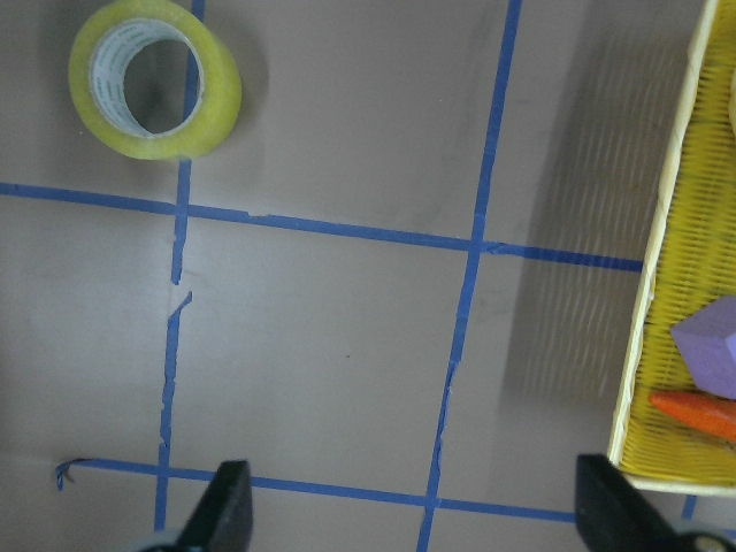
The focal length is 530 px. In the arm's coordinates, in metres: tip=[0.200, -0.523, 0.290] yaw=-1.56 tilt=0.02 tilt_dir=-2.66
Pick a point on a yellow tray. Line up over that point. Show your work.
Yellow tray: at (662, 454)
Going straight down, the gripper lands at: (385, 305)
Gap right in the image: about 0.219 m
Gap up in the image: about -0.119 m
Image right, in the arm's axes = (cos(yaw), sin(yaw)) = (cos(-1.56), sin(-1.56)) = (0.011, -1.000)
Image up, in the arm's axes = (-sin(yaw), cos(yaw)) = (1.000, 0.011)
Move = gap right * image right + gap up * image up = 0.219 * (0.011, -1.000) + (-0.119) * (1.000, 0.011) = (-0.117, -0.220) m
Goal = tip + move = (0.200, -0.523) + (-0.117, -0.220) = (0.083, -0.743) m
Length of the move = sqrt((-0.117)^2 + (-0.220)^2) = 0.249 m
Lined up before moving (within 0.02 m)? 0.249 >= 0.02, so no
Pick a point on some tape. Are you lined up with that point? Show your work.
Tape: at (127, 25)
Going straight down, the gripper lands at: (385, 305)
Gap right in the image: about -0.179 m
Gap up in the image: about 0.212 m
Image right, in the arm's axes = (cos(yaw), sin(yaw)) = (cos(-1.56), sin(-1.56)) = (0.011, -1.000)
Image up, in the arm's axes = (-sin(yaw), cos(yaw)) = (1.000, 0.011)
Move = gap right * image right + gap up * image up = -0.179 * (0.011, -1.000) + 0.212 * (1.000, 0.011) = (0.210, 0.181) m
Goal = tip + move = (0.200, -0.523) + (0.210, 0.181) = (0.410, -0.342) m
Length of the move = sqrt(0.210^2 + 0.181^2) = 0.277 m
Lined up (within 0.02 m)? 0.277 >= 0.02, so no
